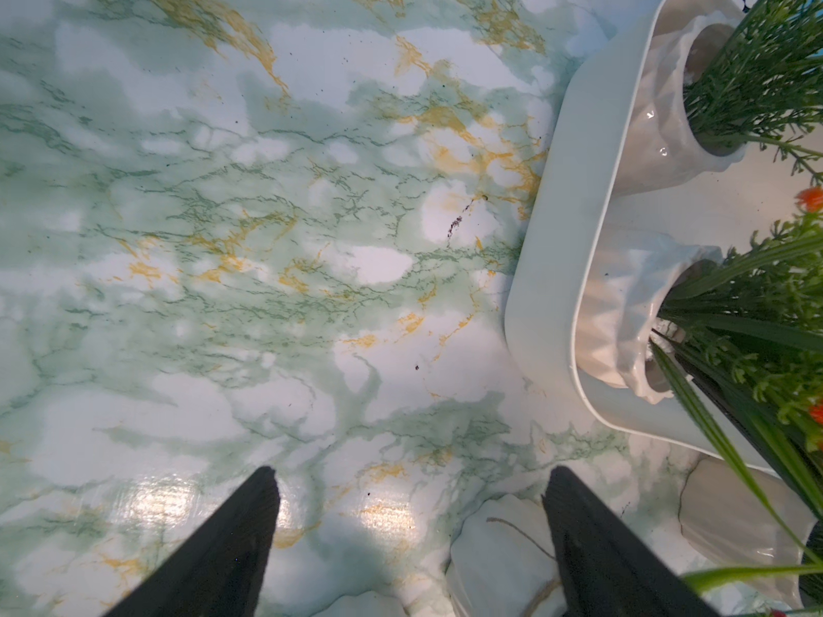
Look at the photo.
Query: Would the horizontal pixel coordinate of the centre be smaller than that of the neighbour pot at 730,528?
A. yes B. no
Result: A
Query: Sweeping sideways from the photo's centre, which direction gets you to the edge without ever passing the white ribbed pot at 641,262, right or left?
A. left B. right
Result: A
